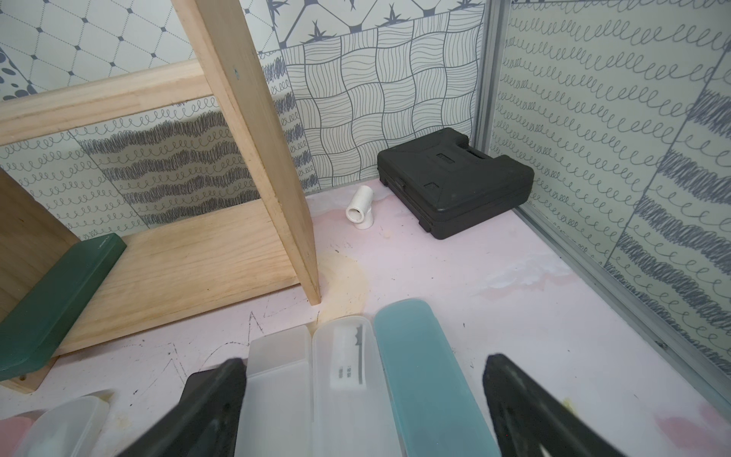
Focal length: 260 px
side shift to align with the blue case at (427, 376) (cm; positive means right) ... 7
